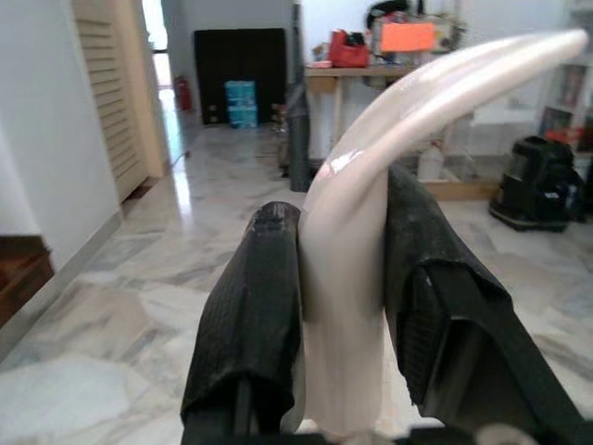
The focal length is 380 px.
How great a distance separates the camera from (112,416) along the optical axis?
90.1 centimetres

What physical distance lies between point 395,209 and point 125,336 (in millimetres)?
1236

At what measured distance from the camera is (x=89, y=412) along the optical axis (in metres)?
0.912

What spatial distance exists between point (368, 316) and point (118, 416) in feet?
3.414

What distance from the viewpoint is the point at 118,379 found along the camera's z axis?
3.262 ft

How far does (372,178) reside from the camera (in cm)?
7.0

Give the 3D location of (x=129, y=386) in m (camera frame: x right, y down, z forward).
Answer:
(-0.437, 0.444, 0.975)

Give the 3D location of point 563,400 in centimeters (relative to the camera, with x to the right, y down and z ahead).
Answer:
(5.1, 3.5, 7.2)

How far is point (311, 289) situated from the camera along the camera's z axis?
81mm

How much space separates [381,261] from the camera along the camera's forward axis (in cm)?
7.6

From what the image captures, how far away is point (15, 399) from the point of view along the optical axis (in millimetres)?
944

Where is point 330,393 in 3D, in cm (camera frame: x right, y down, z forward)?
(0.8, 4.4, 9.3)

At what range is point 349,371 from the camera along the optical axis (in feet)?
0.293

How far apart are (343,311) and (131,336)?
1.215 metres

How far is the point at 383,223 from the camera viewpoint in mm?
75
